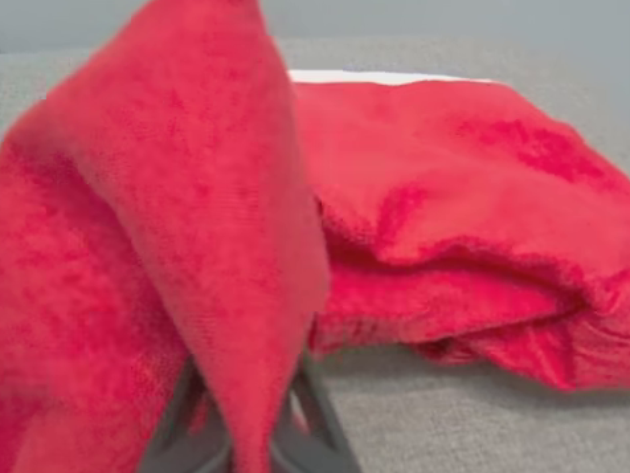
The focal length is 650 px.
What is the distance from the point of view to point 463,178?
0.680 ft

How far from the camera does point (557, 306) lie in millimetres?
195

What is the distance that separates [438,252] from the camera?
0.608 feet

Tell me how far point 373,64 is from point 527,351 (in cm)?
22.0

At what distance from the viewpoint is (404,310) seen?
0.182 m

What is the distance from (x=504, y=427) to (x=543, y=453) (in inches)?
0.53

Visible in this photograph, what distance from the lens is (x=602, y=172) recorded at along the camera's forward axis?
25.6cm

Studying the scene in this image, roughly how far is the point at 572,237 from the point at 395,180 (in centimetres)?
5.4

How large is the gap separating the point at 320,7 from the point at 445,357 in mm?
517

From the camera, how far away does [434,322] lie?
18.5 cm

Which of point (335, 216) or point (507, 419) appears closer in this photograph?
point (335, 216)

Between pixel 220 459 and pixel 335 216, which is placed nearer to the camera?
pixel 220 459

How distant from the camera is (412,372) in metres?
0.211

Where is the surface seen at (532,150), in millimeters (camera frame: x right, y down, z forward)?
(83, -33, 262)

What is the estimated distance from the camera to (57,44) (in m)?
0.621

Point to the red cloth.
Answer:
(125, 243)

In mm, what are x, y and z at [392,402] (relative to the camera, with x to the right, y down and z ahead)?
(24, 52, 202)
